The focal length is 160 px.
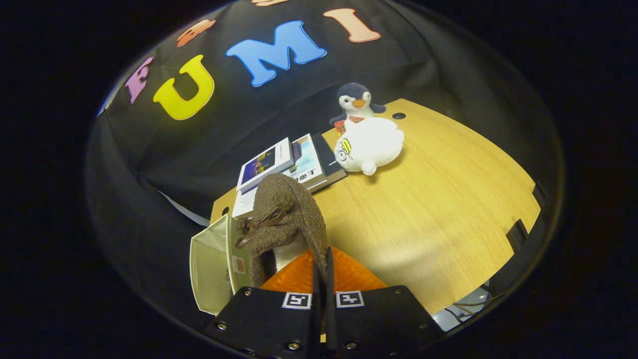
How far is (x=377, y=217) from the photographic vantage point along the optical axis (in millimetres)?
344

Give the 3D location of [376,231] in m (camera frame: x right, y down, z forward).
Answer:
(0.112, 0.111, 0.324)

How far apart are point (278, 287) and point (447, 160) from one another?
1.530ft

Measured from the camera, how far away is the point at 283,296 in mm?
64

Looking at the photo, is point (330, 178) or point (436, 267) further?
point (330, 178)

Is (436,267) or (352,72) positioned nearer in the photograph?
(436,267)

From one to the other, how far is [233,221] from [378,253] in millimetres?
316

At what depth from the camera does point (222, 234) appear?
1.151ft

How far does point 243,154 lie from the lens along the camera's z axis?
72.8cm

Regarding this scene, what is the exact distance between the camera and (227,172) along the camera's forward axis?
763 mm

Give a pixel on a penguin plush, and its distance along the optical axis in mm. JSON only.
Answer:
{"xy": [355, 102], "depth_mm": 400}

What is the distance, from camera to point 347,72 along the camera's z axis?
1.743 feet

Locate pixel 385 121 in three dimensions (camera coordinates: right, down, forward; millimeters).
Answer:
(162, -192, 379)

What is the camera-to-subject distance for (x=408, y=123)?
0.494 m

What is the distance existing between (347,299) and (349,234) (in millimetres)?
295

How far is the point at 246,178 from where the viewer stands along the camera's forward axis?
0.525m

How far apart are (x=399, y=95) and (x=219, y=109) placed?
0.840m

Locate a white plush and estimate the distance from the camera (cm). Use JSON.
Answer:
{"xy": [369, 144], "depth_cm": 37.4}

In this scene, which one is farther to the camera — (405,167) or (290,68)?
(290,68)
